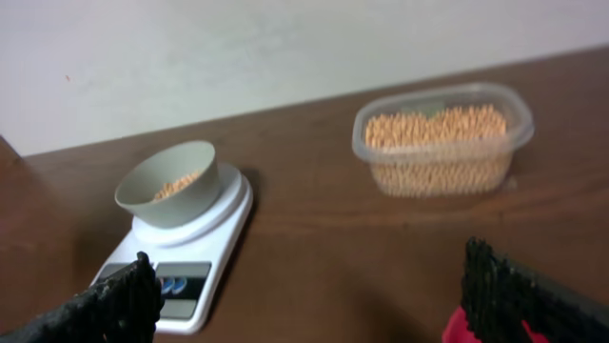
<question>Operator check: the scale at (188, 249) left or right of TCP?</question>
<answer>Left, I think.</answer>
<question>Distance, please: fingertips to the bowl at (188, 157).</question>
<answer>Roughly 33.6 cm.</answer>
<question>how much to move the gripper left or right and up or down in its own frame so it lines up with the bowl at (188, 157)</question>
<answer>It's 14.6 cm left and 7.8 cm down in the gripper's frame.</answer>
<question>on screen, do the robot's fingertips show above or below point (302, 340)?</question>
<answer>The robot's fingertips appear above point (302, 340) in the image.</answer>
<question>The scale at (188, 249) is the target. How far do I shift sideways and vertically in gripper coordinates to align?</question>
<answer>Go 12.0 cm left and 14.0 cm down.</answer>
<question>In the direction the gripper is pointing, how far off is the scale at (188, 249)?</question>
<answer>I'd say 18.8 cm.</answer>
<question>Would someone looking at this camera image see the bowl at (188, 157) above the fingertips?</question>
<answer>Yes.</answer>
